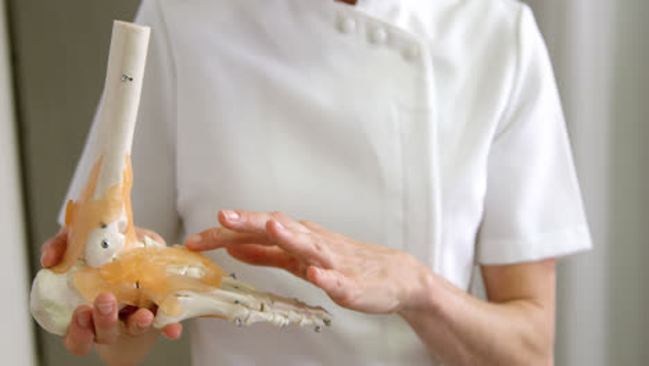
distance from camera to the plastic bone model at x=119, y=241 - 805 millimetres
pixel x=440, y=25 depth estimate - 1014 millimetres
dist pixel x=126, y=295 to the plastic bone model at x=119, y=241 - 44 millimetres
pixel x=126, y=295 depth from viewpoint - 811 millimetres
lens-to-pixel x=443, y=107 distance - 994 millimetres
depth at pixel x=542, y=169 - 1019 millimetres
